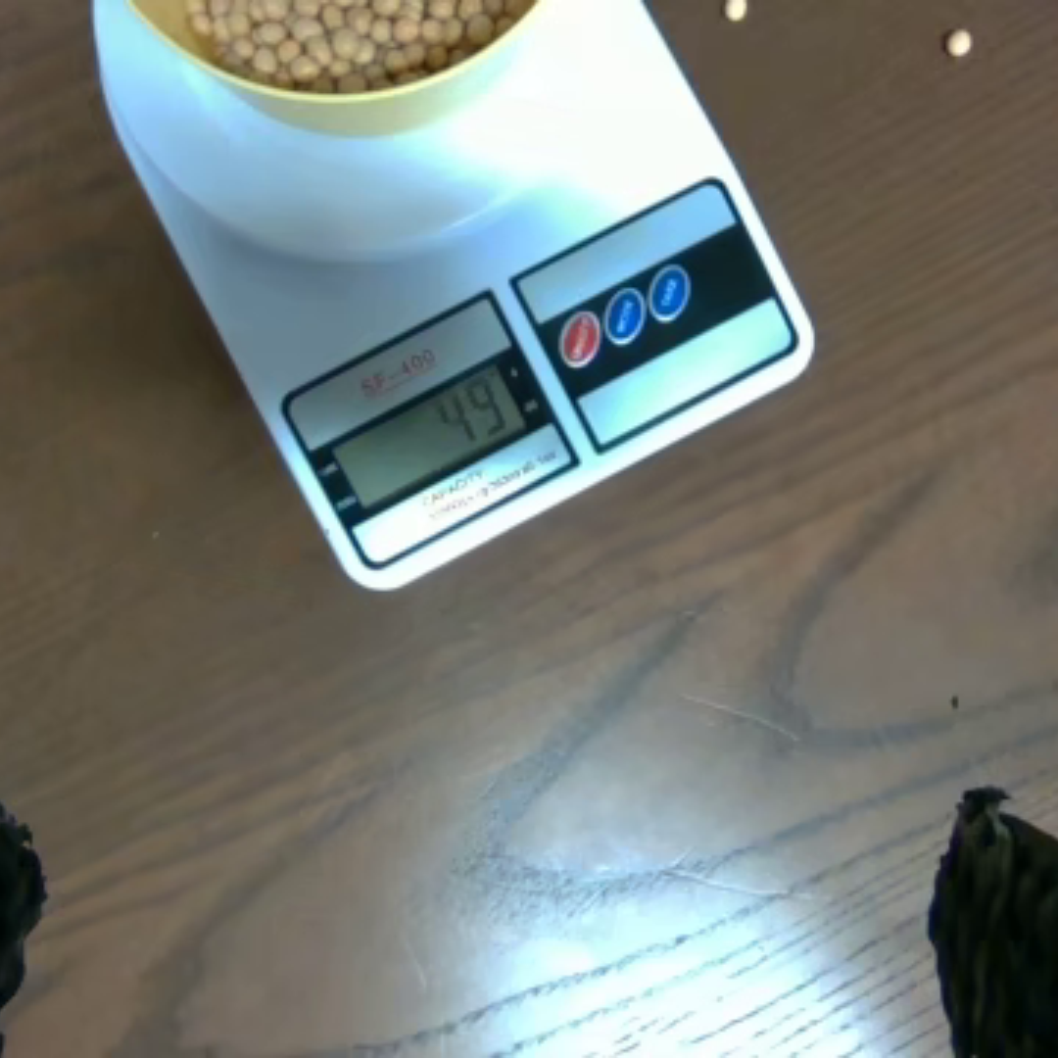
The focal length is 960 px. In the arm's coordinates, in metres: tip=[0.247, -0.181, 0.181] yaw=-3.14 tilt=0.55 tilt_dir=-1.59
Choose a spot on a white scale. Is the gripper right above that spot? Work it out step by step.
White scale: at (680, 177)
Where the gripper would land: (483, 703)
Error right in the image ≈ 0.053 m
Error up in the image ≈ 0.151 m
Image right, in the arm's axes = (cos(yaw), sin(yaw)) = (cos(-3.14), sin(-3.14)) = (-1.000, -0.002)
Image up, in the arm's axes = (-sin(yaw), cos(yaw)) = (0.002, -1.000)
Move = error right · image right + error up · image up = 0.053 · (-1.000, -0.002) + 0.151 · (0.002, -1.000) = (-0.053, -0.151) m
Target = tip + move = (0.247, -0.181) + (-0.053, -0.151) = (0.194, -0.332) m
Length of the move = √((-0.053)² + (-0.151)²) = 0.160 m
Lined up (within 0.02 m)? 0.160 ≥ 0.02, so no
